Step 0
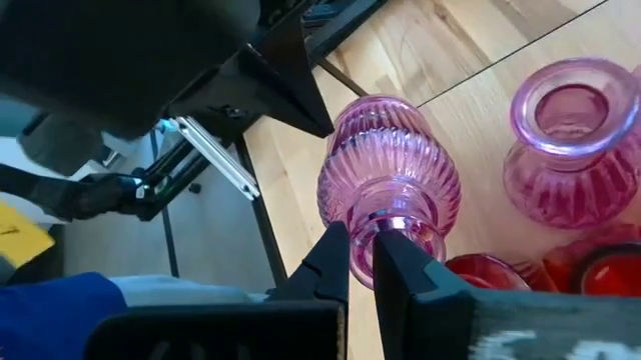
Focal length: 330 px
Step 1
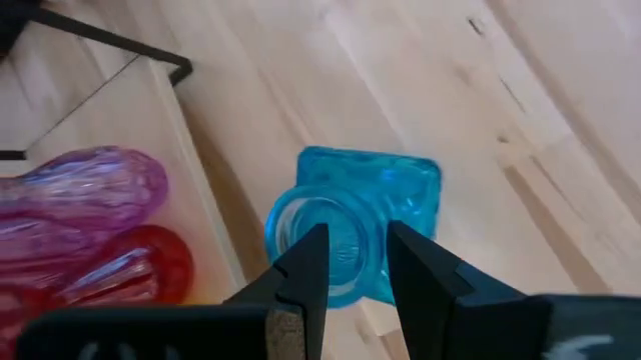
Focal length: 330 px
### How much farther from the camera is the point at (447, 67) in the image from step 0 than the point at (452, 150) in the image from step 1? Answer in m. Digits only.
0.117

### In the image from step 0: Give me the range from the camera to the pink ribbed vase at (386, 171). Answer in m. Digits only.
0.121

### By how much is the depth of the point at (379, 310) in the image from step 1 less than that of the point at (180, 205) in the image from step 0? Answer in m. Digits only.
1.798

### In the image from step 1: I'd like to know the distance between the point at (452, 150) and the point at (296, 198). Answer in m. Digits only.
0.129

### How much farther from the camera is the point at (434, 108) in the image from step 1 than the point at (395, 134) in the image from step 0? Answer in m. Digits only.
0.092

